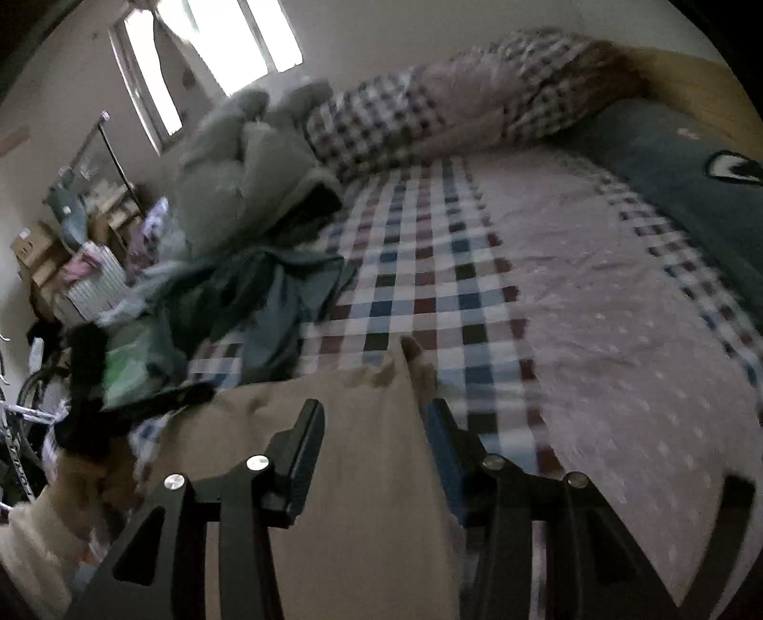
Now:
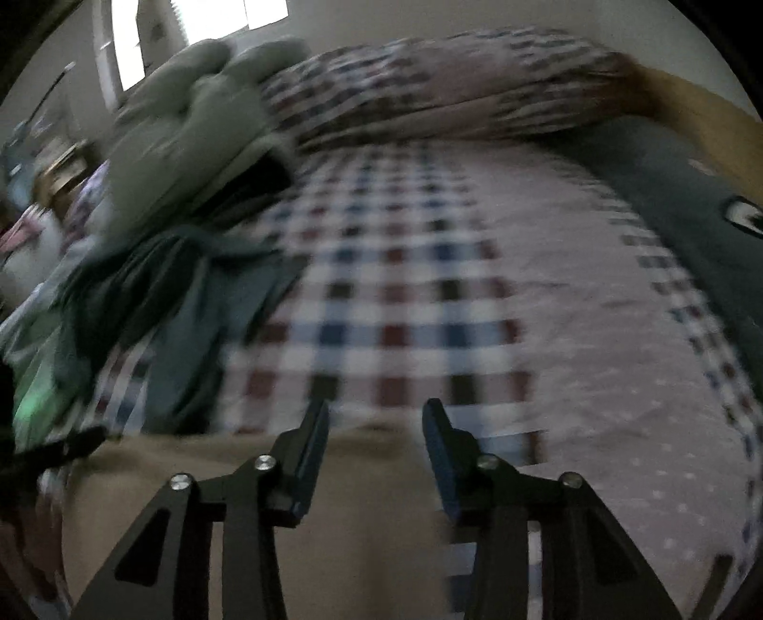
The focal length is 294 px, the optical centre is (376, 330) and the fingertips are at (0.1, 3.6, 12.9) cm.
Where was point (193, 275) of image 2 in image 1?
[274, 277]
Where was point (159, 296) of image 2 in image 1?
[246, 296]
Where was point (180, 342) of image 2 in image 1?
[268, 322]
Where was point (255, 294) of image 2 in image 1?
[323, 288]
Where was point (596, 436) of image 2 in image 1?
[581, 361]
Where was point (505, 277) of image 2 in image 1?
[505, 257]
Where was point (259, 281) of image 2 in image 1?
[324, 279]
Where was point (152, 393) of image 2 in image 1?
[247, 358]
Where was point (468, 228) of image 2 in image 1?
[480, 225]
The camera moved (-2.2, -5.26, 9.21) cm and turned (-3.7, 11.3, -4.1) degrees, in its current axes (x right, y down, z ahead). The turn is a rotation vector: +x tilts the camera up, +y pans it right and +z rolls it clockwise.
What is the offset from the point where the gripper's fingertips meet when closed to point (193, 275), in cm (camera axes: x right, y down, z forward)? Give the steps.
Same point in image 1: (274, 277)
Lens distortion: too large to triangulate
Depth by eye ≈ 26.1 cm
Right of the camera ≈ -19.1 cm
Down from the camera ≈ -5.7 cm
From the fingertips = (right, down, depth) - fingertips = (-19.1, -5.7, 26.1) - (0.1, 3.6, 12.9) = (-19.2, -9.3, 13.2) cm
Is that point where the fingertips would close? no
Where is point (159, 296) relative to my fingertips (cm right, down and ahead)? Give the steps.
Same point in image 1: (246, 296)
Lens distortion: large, but it has little effect on this depth
Corrected for the turn = (246, 296) rotated by (3.7, -11.3, 4.1) degrees = (171, 259)
Parallax in y = 259 - 296 = -37 px
Pixels from centre = 259 - 330 = -71 px
Depth = (focal length · move down - pixels from centre · move ahead) / parallax = (294 · (-5.26) - (-71) · 9.21) / (-37) = (-1546.44 - (-653.91)) / (-37) = -892.53 / (-37) = 24.1 cm
Right of the camera ≈ -22.4 cm
Down from the camera ≈ -3.5 cm
From the fingertips = (right, down, depth) - fingertips = (-22.4, -3.5, 24.1) - (0.1, 3.6, 12.9) = (-22.5, -7.1, 11.2) cm
Is that point where the fingertips would close? no
